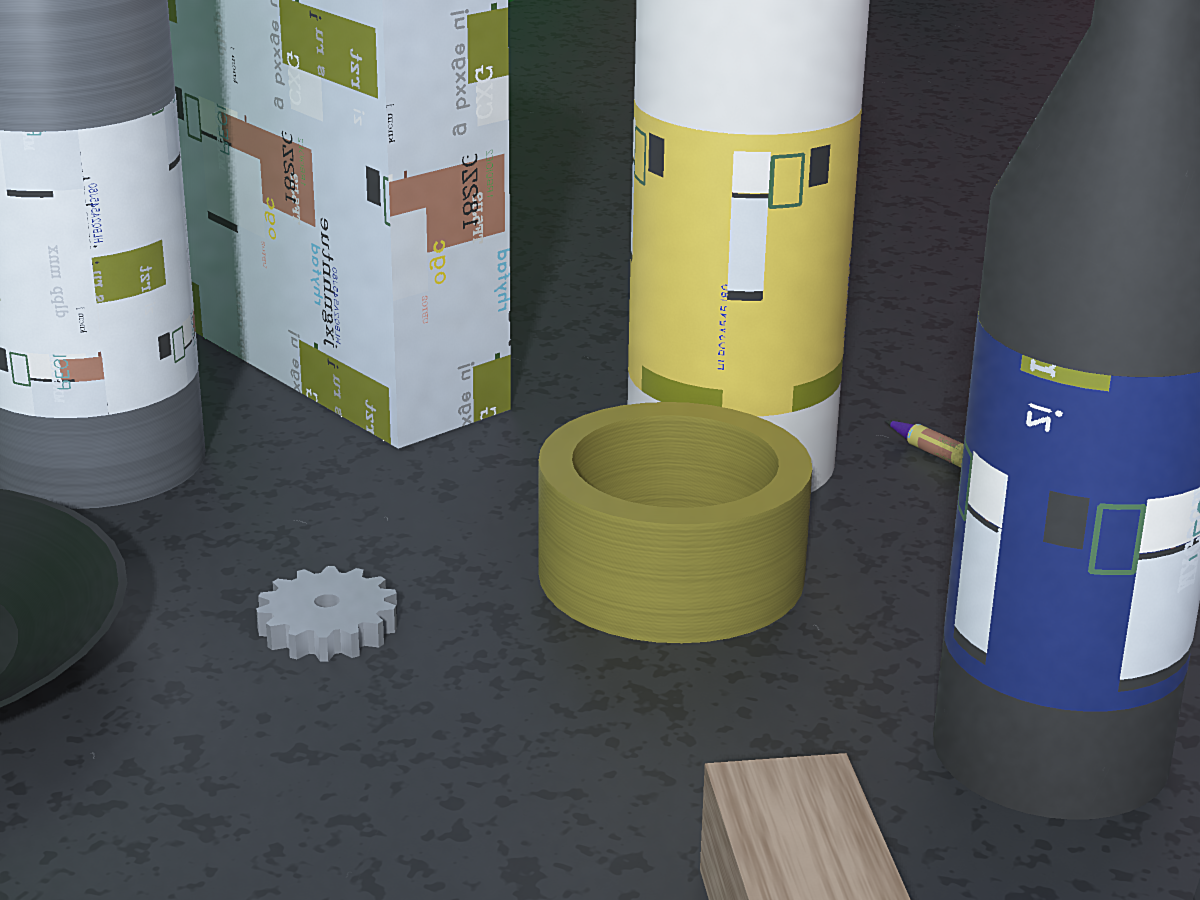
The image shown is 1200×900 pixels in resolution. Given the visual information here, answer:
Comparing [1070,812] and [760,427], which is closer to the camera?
[1070,812]

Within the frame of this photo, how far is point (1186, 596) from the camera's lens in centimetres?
58.2

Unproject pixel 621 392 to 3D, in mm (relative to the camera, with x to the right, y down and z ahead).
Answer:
(10, -26, 886)

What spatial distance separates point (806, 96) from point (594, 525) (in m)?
0.178

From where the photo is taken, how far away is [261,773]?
62.1cm

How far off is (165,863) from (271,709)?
84 mm

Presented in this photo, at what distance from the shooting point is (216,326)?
3.023 ft

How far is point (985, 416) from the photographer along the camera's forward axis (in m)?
0.573

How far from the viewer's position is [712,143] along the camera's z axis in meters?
0.724

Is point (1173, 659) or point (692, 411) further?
point (692, 411)

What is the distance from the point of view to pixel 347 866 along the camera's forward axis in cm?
58.0

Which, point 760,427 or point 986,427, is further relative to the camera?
point 760,427

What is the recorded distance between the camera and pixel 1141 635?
57.8cm

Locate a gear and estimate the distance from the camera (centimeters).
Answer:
(327,613), 69.0 centimeters

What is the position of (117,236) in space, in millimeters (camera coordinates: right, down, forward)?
(-182, -81, 737)

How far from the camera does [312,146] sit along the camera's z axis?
81.3cm

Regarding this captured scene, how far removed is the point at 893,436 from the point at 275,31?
313 millimetres

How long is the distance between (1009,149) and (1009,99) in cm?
11.4
